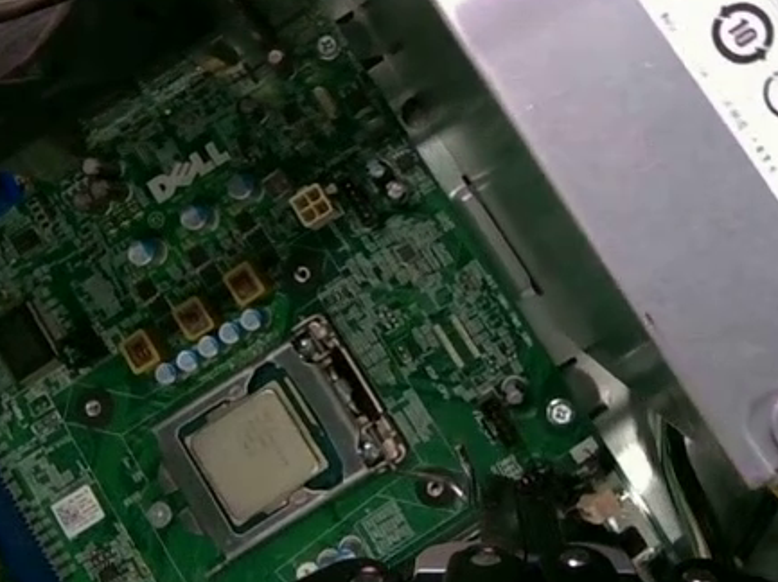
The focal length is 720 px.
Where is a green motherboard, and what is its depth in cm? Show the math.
Location: (234, 351)
Edge pixels: (11, 490), (449, 206)
Size in the image = sqrt((449 - 11)^2 + (490 - 206)^2) = 522 px
Actual size: about 15.8 cm
Distance = focal length * actual size / size in the image = 720 * 15.8 / 522 = 21.8 cm
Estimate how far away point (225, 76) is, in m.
0.223
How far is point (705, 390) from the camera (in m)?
0.074
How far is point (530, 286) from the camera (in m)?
0.223
